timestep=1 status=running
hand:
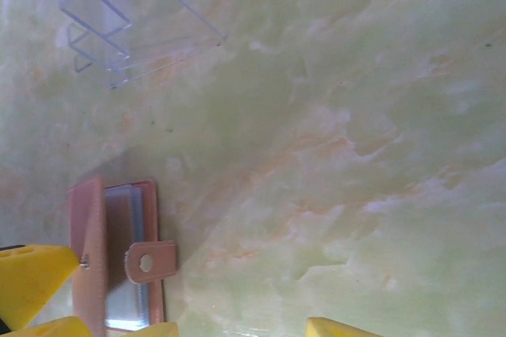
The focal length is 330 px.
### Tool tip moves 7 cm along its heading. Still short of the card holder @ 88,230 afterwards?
Yep.

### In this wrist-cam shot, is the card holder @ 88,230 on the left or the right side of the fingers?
left

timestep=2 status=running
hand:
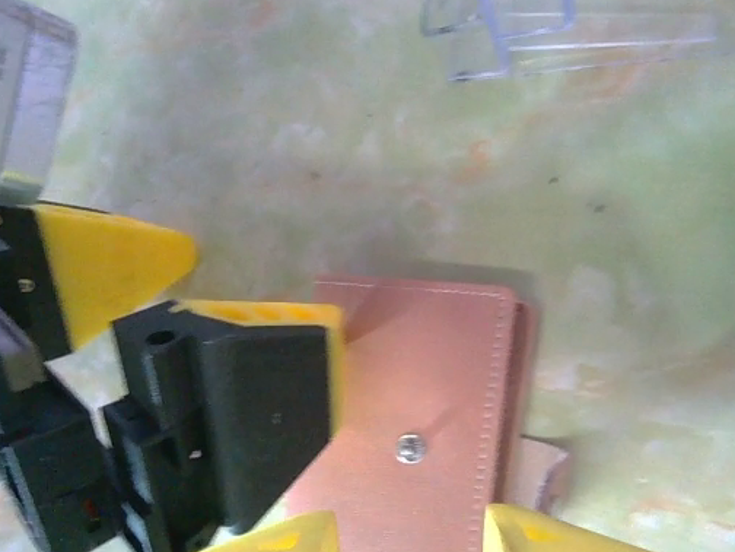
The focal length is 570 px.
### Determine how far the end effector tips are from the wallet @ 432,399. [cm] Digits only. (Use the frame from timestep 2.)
9

